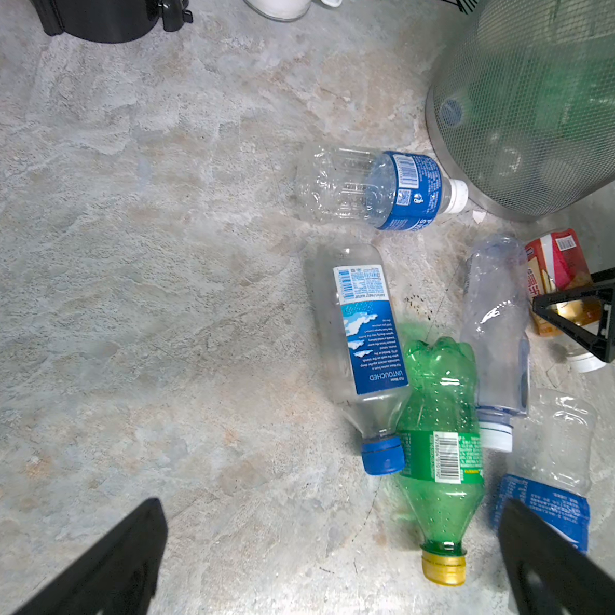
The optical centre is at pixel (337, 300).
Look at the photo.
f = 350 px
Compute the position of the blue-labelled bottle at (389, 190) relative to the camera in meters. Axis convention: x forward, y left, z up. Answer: [0.293, -0.048, 0.095]
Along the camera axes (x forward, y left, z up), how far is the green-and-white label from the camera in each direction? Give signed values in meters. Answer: [0.245, -0.076, -0.093]
